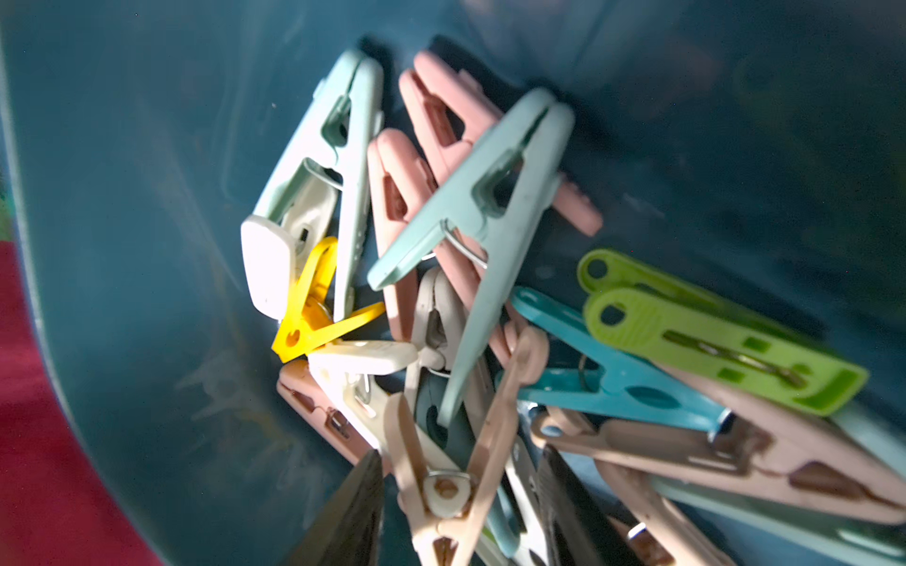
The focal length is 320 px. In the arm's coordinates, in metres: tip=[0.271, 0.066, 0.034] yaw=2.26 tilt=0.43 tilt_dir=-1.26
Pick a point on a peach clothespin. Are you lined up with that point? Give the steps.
Peach clothespin: at (446, 490)
Spot straight below the gripper: (459, 465)
Error right in the picture ≈ 0.000 m
Error up in the picture ≈ -0.001 m
Picture right, in the arm's axes = (cos(yaw), sin(yaw)) = (cos(2.26), sin(2.26)) = (-0.636, 0.772)
Picture up, in the arm's axes = (-sin(yaw), cos(yaw)) = (-0.772, -0.636)
Move = error right × picture right + error up × picture up = 0.000 × (-0.636, 0.772) + (-0.001) × (-0.772, -0.636) = (0.001, 0.001) m
Target = tip + move = (0.271, 0.066) + (0.001, 0.001) = (0.272, 0.067) m
Distance to move = √(0.001² + 0.001²) = 0.001 m
Lined up (within 0.02 m)? 0.001 < 0.02, so yes
